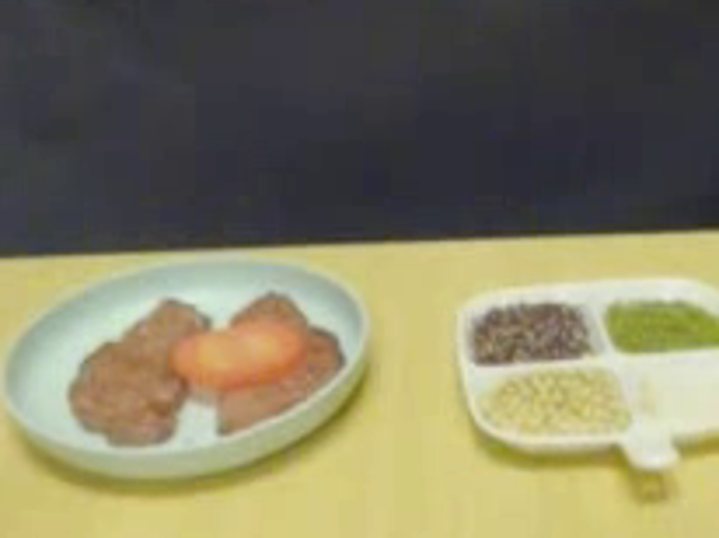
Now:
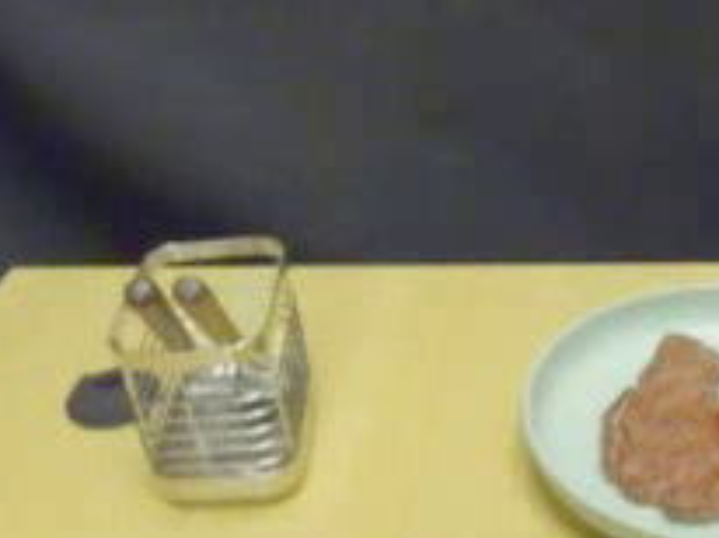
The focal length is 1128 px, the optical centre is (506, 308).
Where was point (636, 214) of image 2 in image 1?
[212, 213]
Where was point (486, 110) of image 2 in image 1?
[74, 123]
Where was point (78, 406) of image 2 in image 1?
out of view
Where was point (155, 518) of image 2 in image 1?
out of view
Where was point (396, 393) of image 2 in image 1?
out of view
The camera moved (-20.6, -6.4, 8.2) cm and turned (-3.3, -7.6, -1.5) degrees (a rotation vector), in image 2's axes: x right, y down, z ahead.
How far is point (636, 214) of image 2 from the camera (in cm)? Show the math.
Same point in image 1: (212, 213)
Lens distortion: too large to triangulate
Depth by eye ≈ 79.7 cm
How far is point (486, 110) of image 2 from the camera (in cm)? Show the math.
Same point in image 1: (74, 123)
Lens distortion: too large to triangulate
Depth by eye ≈ 75.7 cm
